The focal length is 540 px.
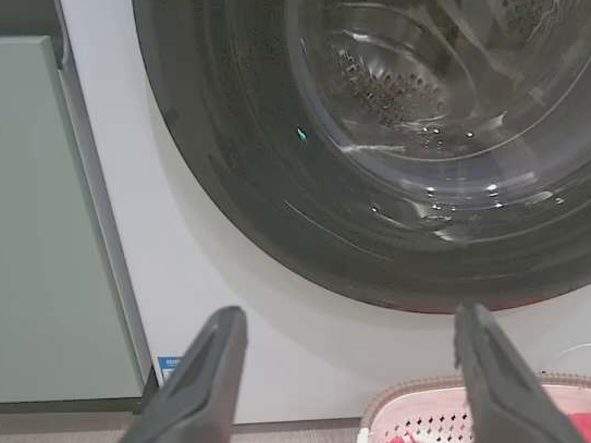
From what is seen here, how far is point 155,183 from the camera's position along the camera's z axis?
1.555 feet

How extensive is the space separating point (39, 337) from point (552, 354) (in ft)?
1.84

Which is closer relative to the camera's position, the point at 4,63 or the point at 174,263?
the point at 4,63

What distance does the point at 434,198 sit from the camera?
49.6cm

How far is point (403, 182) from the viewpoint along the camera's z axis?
1.624ft

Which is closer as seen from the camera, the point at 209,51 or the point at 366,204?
the point at 209,51

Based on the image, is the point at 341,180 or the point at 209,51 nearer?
the point at 209,51

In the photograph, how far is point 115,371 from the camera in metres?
0.61

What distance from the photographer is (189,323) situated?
0.56 metres

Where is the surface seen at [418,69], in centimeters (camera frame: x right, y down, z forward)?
(10.3, -12.8, 45.0)

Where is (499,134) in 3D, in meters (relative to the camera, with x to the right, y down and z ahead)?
(0.185, -0.080, 0.478)

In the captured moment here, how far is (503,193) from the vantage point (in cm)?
49.0

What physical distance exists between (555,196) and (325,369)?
31.1 cm

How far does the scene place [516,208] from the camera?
1.528 ft

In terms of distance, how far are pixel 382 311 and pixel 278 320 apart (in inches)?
4.28

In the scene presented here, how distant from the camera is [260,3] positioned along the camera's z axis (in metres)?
0.40

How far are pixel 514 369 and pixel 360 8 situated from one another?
1.278 ft

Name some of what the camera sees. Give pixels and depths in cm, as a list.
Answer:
- perforated steel drum [378, 86]: 45.7 cm
